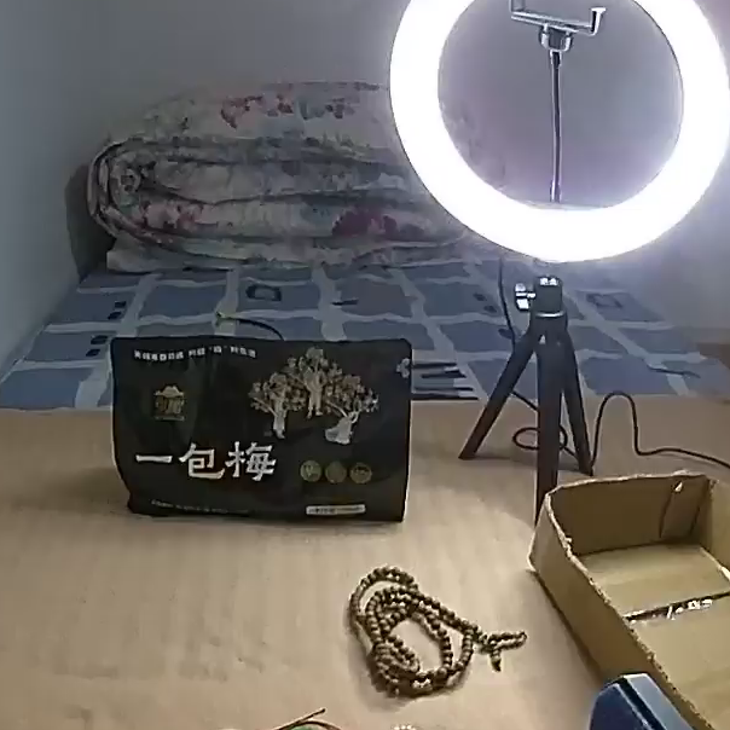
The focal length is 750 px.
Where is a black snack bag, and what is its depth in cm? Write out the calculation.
Location: (271, 429)
Opposite edges: (112, 424), (408, 430)
Size in pixels = √((408 − 112)² + (430 − 424)²) = 296 px
Real size ≈ 23.1 cm
Depth = focal length × real size / size in pixels = 750 × 23.1 / 296 = 58.5 cm
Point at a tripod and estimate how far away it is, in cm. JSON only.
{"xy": [560, 386], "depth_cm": 56.7}
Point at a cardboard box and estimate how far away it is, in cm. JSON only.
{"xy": [673, 581], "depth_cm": 49.7}
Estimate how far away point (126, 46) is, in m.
1.480
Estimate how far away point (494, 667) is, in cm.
44.6
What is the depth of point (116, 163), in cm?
117.0
